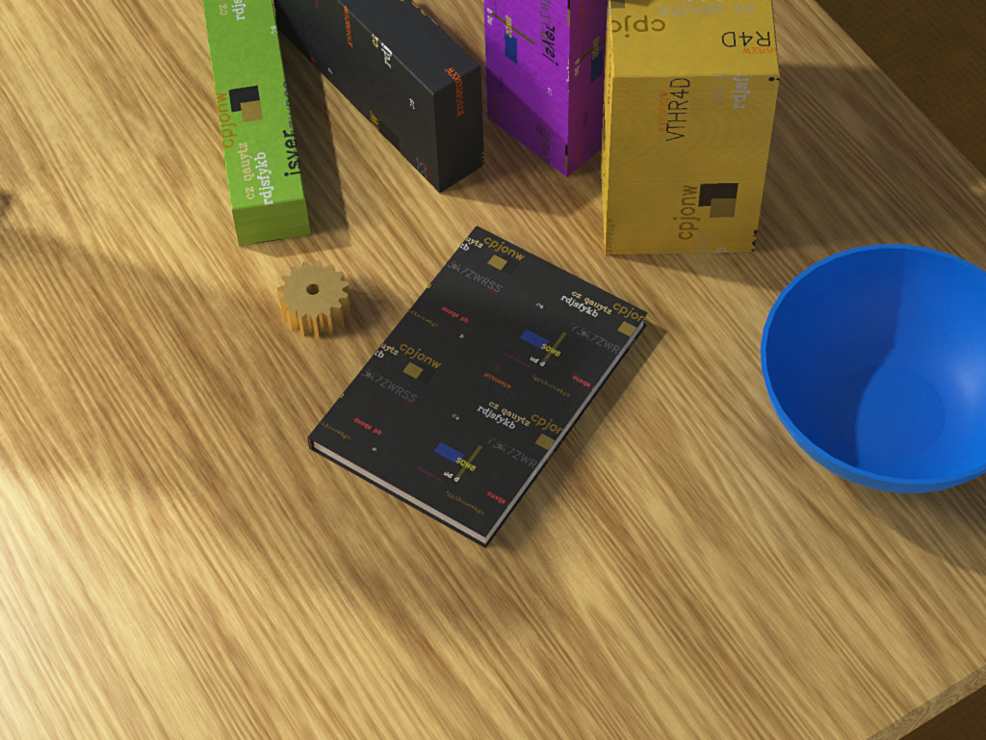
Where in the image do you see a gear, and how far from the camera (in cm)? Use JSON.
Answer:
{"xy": [314, 299], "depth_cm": 123.7}

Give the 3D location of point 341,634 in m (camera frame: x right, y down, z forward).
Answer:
(-0.083, 0.144, 1.143)

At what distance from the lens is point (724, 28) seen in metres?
1.153

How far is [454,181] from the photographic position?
1.304 metres

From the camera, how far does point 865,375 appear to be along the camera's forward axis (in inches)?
48.08

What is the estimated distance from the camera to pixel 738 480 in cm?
119.0

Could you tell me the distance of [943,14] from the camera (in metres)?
2.590

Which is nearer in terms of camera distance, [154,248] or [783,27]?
[154,248]

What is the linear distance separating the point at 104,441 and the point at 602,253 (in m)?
0.318

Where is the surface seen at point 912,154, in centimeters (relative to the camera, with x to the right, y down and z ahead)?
(26.2, -13.5, 131.3)

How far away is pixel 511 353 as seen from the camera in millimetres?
1222

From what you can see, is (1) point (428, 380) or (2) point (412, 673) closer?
(2) point (412, 673)

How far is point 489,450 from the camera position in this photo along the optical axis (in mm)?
1187

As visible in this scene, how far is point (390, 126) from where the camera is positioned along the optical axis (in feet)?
4.293

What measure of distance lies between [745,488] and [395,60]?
0.325m

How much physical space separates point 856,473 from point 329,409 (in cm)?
30.1

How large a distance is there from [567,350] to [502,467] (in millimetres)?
87

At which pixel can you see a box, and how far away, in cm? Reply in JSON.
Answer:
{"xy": [255, 121], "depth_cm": 128.8}

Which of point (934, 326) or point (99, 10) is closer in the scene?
point (934, 326)
